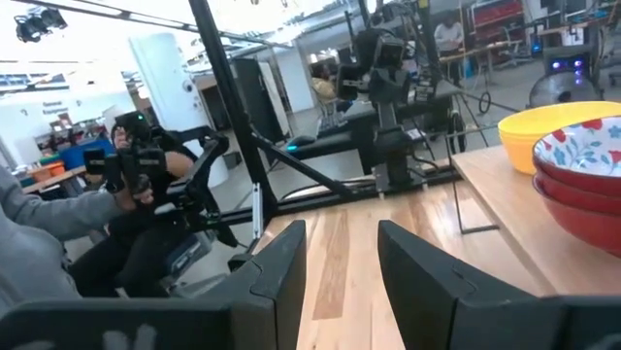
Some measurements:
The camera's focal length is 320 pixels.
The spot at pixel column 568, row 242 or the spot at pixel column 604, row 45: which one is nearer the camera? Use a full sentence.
The spot at pixel column 568, row 242 and the spot at pixel column 604, row 45 differ in depth, and the closer of them is the spot at pixel column 568, row 242.
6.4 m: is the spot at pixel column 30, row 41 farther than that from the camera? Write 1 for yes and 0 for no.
0
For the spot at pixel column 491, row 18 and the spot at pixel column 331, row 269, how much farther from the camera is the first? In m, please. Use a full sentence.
How much farther the spot at pixel column 491, row 18 is than the spot at pixel column 331, row 269 from the camera: 3.65 m.
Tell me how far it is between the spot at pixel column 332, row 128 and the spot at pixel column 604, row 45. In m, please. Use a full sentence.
distance from the spot at pixel column 332, row 128 to the spot at pixel column 604, row 45 is roughly 4.53 m
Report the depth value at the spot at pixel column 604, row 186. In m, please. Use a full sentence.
The range from the camera to the spot at pixel column 604, row 186 is 0.19 m.
